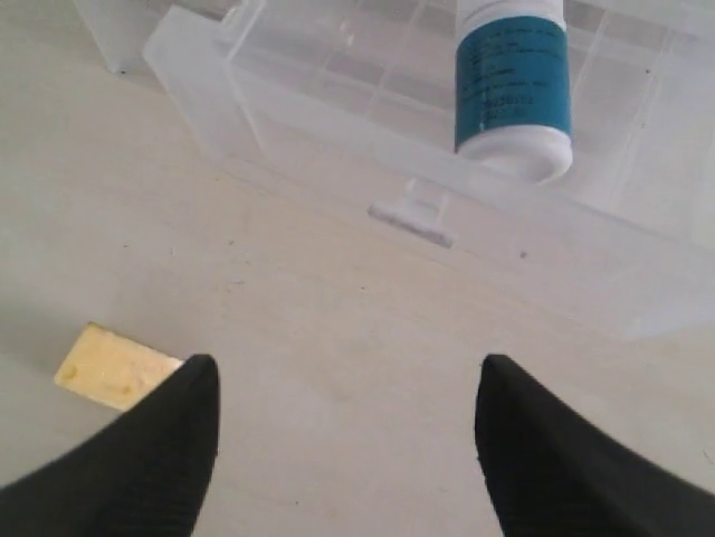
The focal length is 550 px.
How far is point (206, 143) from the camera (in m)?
0.388
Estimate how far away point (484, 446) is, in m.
0.116
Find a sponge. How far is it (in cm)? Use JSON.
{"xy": [113, 367], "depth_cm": 28.6}
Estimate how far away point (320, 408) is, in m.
0.312
